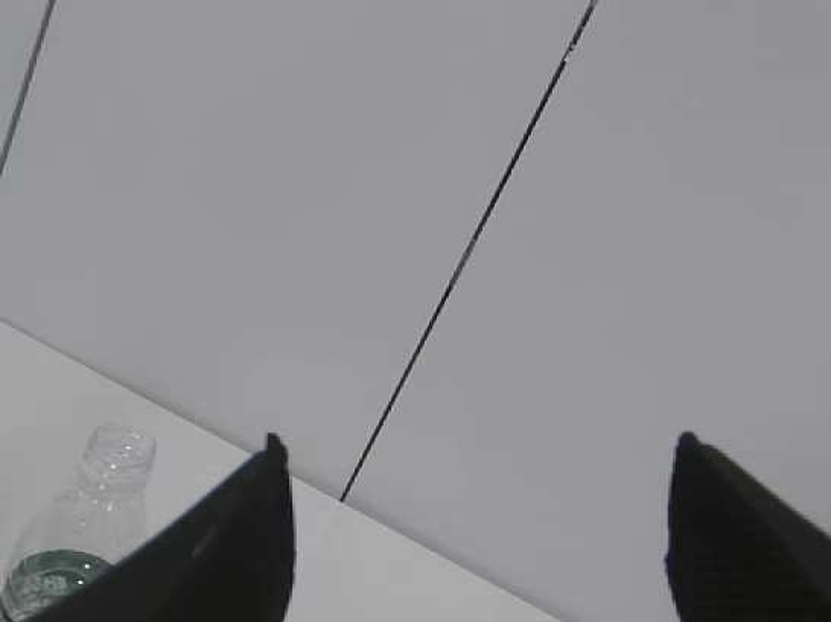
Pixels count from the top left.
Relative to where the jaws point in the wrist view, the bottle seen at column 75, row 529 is 15.8 centimeters down.
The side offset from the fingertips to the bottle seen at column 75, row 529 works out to 19.0 centimeters to the left.
